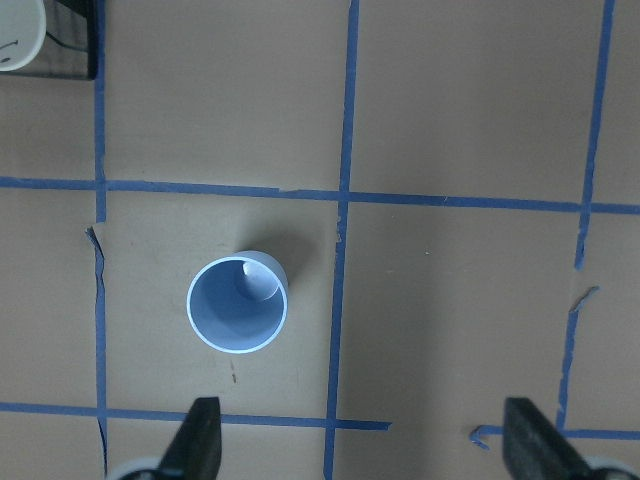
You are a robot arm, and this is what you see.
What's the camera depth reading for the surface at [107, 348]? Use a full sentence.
From the viewpoint of this photo, the surface at [107, 348] is 18.4 inches away.
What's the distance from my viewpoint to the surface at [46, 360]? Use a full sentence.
The surface at [46, 360] is at a depth of 18.5 inches.
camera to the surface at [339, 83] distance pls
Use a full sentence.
Looking through the camera, the surface at [339, 83] is about 16.8 inches away.
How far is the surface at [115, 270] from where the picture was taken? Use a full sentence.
The distance from the camera to the surface at [115, 270] comes out to 17.9 inches.
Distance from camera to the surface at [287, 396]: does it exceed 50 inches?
No.
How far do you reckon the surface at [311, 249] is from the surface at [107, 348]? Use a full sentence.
The surface at [311, 249] and the surface at [107, 348] are 9.1 inches apart.
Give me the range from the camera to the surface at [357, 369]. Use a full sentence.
In camera coordinates, the surface at [357, 369] has a depth of 18.5 inches.
